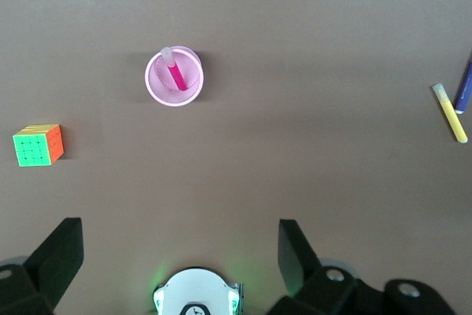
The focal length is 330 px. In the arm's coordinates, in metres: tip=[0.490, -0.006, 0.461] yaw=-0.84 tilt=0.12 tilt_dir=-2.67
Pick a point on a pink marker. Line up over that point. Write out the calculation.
Pink marker: pixel (177, 74)
Where the gripper would land: (203, 97)
Error right in the image ≈ -0.042 m
Error up in the image ≈ 0.048 m
Image right, in the arm's axes = (cos(yaw), sin(yaw)) = (cos(-0.84), sin(-0.84)) = (0.667, -0.745)
Image up, in the arm's axes = (-sin(yaw), cos(yaw)) = (0.745, 0.667)
Move = error right × image right + error up × image up = -0.042 × (0.667, -0.745) + 0.048 × (0.745, 0.667) = (0.008, 0.063) m
Target = tip + move = (0.490, -0.006) + (0.008, 0.063) = (0.498, 0.057) m
Distance to move = √(0.008² + 0.063²) = 0.064 m
Lined up before the move (within 0.02 m)? 0.064 ≥ 0.02, so no
